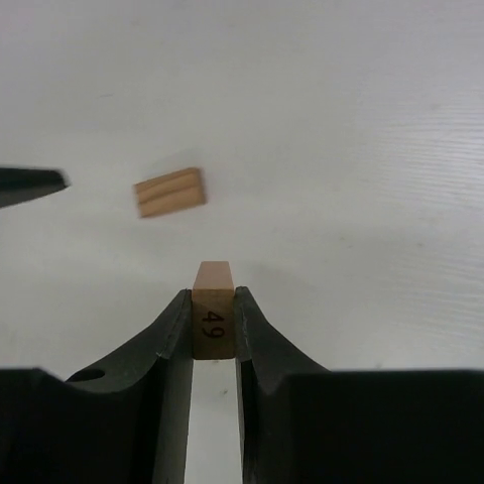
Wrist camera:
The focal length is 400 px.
(1) How wide does the hand have to open to take the wood block at (x=172, y=192)?
Solution: 2.9 cm
